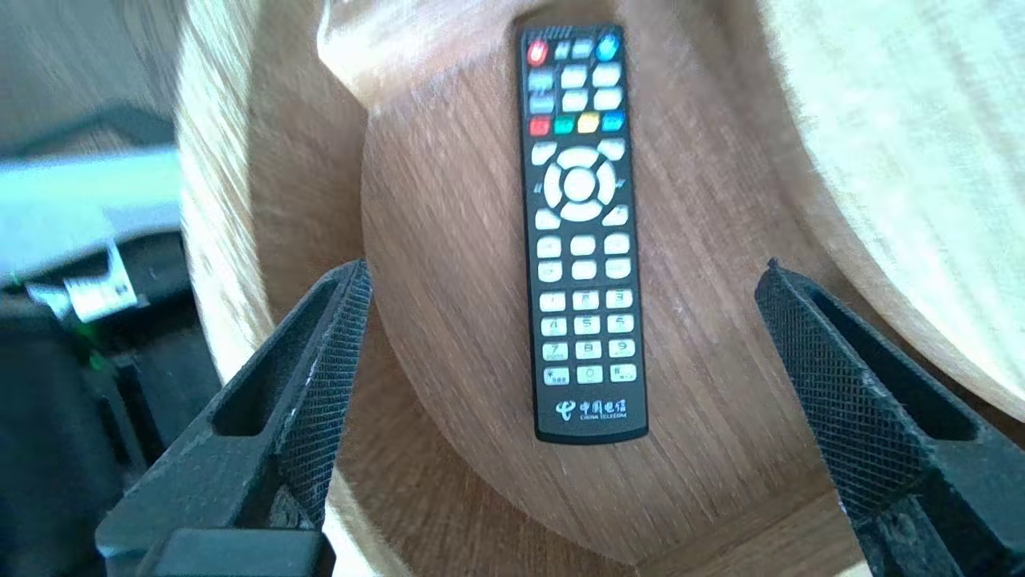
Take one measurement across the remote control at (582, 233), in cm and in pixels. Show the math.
Actual size ≈ 4.9 cm
Edges: (525, 237), (635, 231)
Size in pixels = √((635 − 525)² + (237 − 231)²) = 110 px
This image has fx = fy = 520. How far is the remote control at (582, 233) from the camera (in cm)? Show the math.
Distance from the camera = focal length × actual size ÷ size in pixels = 520 × 4.9 ÷ 110 = 23.2 cm
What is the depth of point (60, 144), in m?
0.53
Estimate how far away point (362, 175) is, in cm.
25.0
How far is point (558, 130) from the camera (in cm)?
23.1
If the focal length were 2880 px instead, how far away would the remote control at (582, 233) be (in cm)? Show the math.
Distance from the camera = focal length × actual size ÷ size in pixels = 2880 × 4.9 ÷ 110 = 128.3 cm
